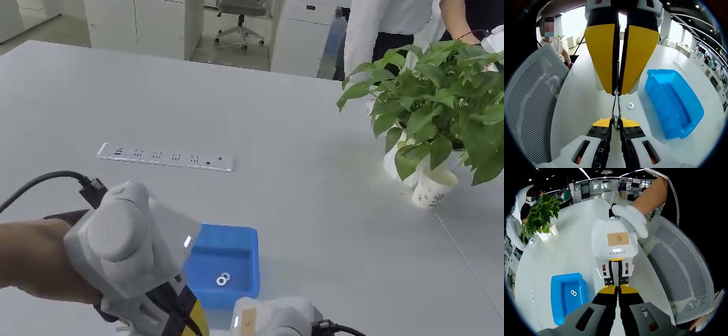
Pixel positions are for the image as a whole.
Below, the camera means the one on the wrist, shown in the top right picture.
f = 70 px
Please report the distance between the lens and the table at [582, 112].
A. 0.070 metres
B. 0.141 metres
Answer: B.
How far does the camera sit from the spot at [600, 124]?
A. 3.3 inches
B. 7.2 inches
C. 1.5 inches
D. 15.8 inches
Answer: A.
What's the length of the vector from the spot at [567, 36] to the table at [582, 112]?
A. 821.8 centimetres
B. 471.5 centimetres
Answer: B.
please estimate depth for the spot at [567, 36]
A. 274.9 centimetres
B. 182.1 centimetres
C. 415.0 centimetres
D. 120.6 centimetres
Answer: A.
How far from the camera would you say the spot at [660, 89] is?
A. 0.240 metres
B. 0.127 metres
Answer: B.
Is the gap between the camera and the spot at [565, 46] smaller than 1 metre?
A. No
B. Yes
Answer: A.
